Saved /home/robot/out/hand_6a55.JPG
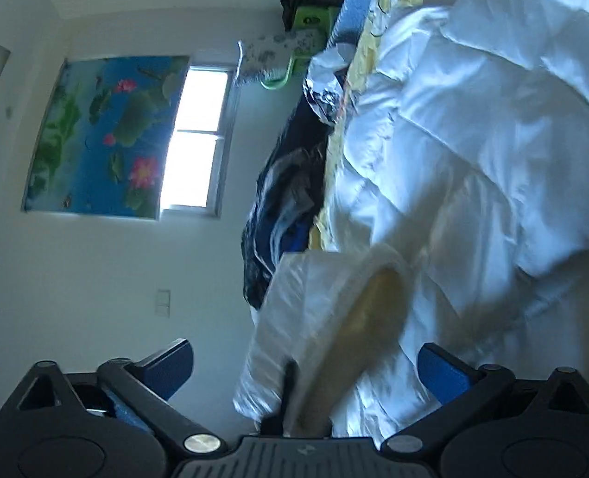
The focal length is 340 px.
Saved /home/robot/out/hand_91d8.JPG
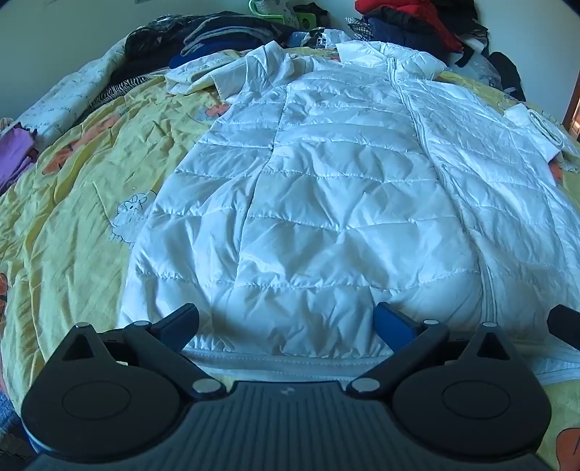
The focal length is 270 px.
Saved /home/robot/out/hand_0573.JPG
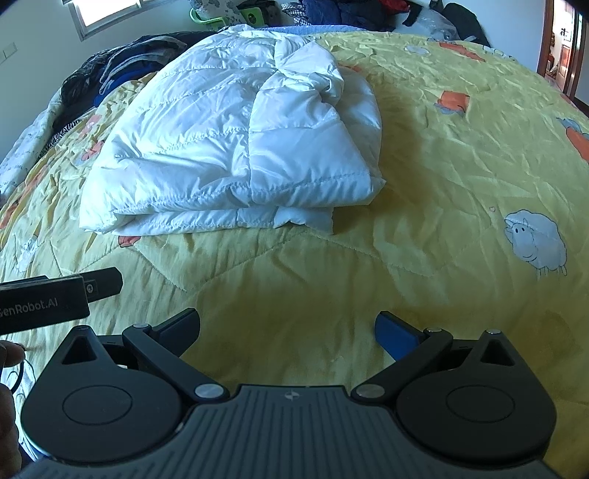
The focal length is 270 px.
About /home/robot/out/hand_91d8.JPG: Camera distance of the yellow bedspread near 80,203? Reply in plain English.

Its depth is about 0.24 m.

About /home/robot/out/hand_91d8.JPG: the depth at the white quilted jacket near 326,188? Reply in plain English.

I'd estimate 0.22 m.

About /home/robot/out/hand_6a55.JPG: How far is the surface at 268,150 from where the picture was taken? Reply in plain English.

Its depth is about 2.20 m.

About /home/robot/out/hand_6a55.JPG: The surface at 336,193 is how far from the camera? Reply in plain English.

0.32 m.

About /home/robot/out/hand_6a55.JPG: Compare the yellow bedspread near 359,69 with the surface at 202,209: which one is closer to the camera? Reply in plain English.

The yellow bedspread near 359,69 is closer.

